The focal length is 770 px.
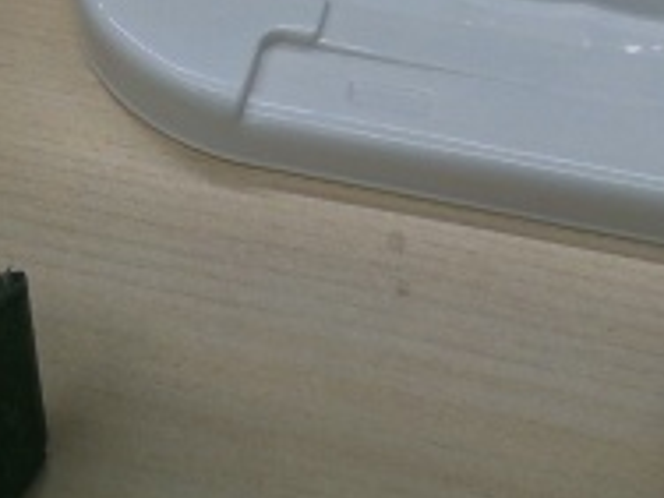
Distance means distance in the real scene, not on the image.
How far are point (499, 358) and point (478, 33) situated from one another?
48mm

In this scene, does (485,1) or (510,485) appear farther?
(485,1)

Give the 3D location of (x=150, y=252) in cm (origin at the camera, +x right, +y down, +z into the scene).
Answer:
(-2.5, 0.0, 10.8)

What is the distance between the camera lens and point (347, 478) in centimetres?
9.3

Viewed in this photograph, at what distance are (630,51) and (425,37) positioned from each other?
0.032 m

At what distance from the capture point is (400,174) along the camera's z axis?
10.8cm

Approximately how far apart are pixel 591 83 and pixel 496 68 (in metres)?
0.014

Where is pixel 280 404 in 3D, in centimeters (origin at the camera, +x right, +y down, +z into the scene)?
(-0.6, 2.0, 9.8)

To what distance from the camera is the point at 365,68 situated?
10.9 cm

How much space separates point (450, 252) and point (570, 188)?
0.060 ft

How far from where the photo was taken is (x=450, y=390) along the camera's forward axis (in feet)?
0.322

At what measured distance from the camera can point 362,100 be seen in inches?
4.21

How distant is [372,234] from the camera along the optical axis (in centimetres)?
10.9

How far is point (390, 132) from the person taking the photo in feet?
0.344

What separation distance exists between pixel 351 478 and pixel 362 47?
0.196ft

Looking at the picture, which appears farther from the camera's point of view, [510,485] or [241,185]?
[241,185]

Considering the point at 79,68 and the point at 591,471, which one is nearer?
the point at 591,471

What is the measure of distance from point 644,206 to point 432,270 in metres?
0.029

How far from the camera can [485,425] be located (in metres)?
0.096

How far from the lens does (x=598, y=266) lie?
0.348ft

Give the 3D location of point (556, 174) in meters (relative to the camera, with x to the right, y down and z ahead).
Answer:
(0.030, -0.010, 0.102)
